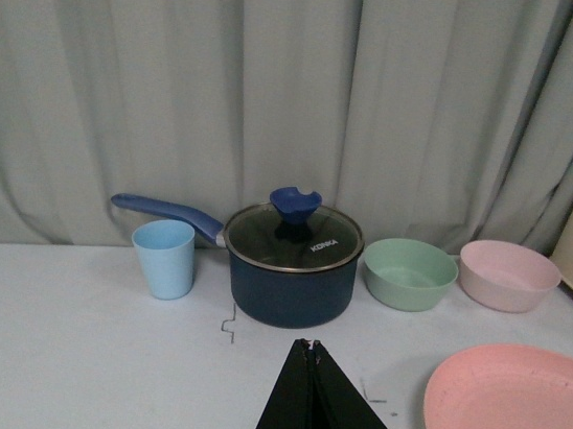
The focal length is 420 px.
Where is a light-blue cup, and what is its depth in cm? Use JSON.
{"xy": [158, 264], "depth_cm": 50.5}
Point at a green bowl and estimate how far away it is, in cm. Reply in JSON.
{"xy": [411, 275], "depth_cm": 58.8}
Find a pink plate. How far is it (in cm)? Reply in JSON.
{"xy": [510, 408], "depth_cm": 39.1}
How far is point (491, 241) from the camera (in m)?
0.60
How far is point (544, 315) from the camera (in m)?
0.53
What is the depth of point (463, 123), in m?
0.51
